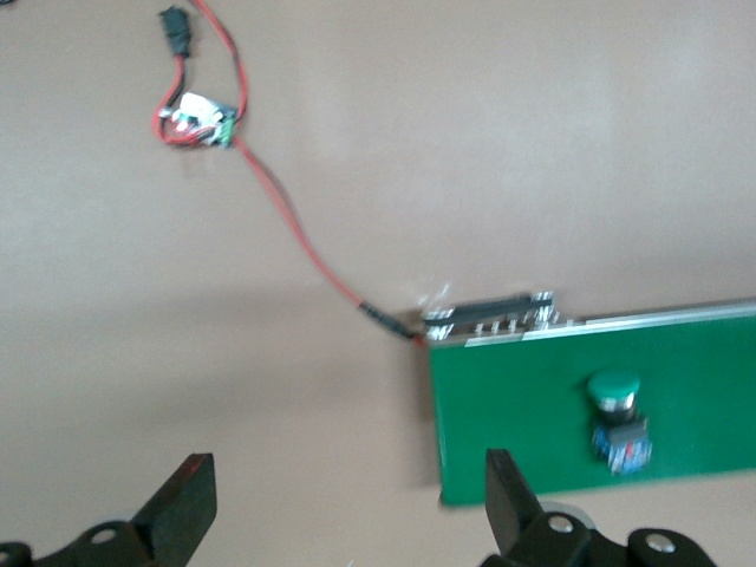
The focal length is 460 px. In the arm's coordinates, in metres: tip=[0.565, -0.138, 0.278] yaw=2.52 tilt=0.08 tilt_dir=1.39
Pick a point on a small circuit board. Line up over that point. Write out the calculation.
Small circuit board: pixel (195, 119)
Where the gripper would land: (360, 306)
Error right in the picture ≈ -0.141 m
Error up in the picture ≈ 0.173 m
Picture right, in the arm's axes = (cos(yaw), sin(yaw)) = (cos(2.52), sin(2.52)) = (-0.813, 0.582)
Picture up, in the arm's axes = (-sin(yaw), cos(yaw)) = (-0.582, -0.813)
Move = error right · picture right + error up · picture up = -0.141 · (-0.813, 0.582) + 0.173 · (-0.582, -0.813) = (0.014, -0.223) m
New position = tip + move = (0.565, -0.138) + (0.014, -0.223) = (0.579, -0.361) m
Length of the move = √(0.014² + (-0.223)²) = 0.223 m
Lined up before the move (within 0.02 m)? 0.223 ≥ 0.02, so no
